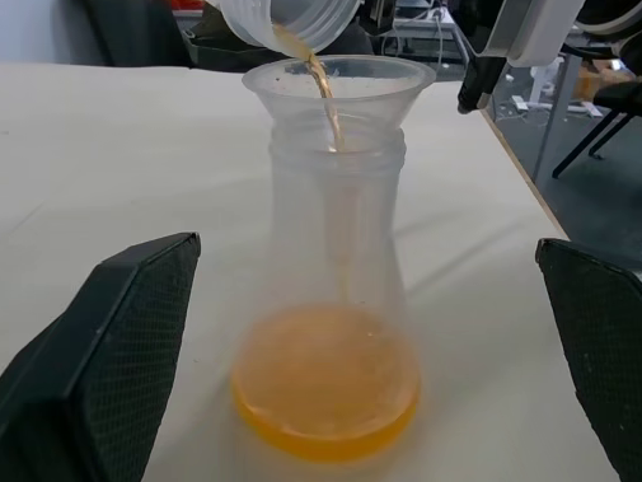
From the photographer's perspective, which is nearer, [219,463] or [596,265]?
[596,265]

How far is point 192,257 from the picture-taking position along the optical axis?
0.329 feet

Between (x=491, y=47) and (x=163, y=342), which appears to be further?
(x=491, y=47)

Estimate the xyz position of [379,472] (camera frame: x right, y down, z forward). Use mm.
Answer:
(22, 86, 189)

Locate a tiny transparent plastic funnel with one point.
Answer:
[337,87]

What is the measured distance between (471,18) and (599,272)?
12.6 cm

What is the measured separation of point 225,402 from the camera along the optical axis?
21.4cm

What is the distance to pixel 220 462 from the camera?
7.49 inches

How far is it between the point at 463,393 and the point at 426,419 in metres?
0.023

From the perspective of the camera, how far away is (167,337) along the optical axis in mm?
83

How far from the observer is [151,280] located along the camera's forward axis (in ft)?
0.252

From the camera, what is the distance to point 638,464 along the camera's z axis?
0.228ft

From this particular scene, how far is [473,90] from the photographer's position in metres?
0.197

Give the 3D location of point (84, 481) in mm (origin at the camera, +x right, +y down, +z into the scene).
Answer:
(-29, 29, 62)

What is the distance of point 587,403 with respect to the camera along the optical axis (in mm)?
83

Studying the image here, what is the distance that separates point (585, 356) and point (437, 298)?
196 millimetres

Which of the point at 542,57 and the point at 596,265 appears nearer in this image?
the point at 596,265

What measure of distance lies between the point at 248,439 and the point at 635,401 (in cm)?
15.9
